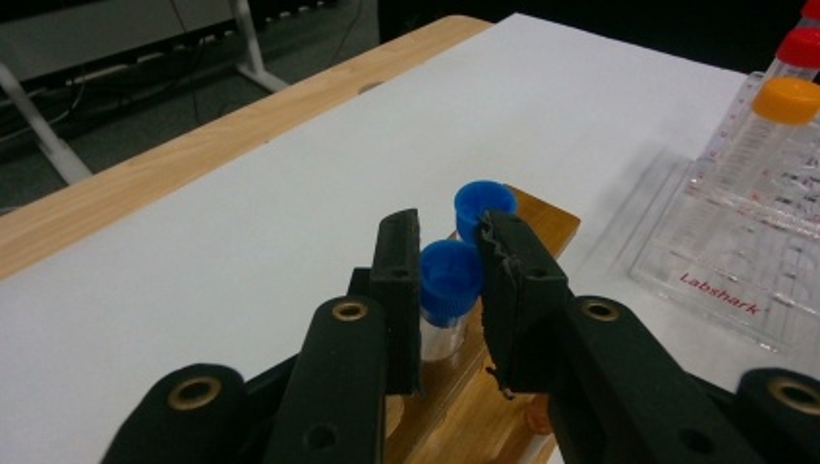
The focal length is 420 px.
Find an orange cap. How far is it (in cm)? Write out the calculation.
Location: (788, 101)
Opposite edges: (786, 78), (786, 122)
Size in pixels = 122 - 78 = 44 px
Physical size ~ 1.8 cm
Depth = focal length * physical size / size in pixels = 420 * 1.8 / 44 = 17.2 cm
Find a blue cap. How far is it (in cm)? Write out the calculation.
Location: (451, 263)
Opposite edges: (450, 240), (453, 323)
Size in pixels = sqrt((453 - 450)**2 + (323 - 240)**2) = 83 px
Physical size ~ 1.8 cm
Depth = focal length * physical size / size in pixels = 420 * 1.8 / 83 = 9.1 cm
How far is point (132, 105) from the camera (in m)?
1.579
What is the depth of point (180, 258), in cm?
25.7
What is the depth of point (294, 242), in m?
0.268
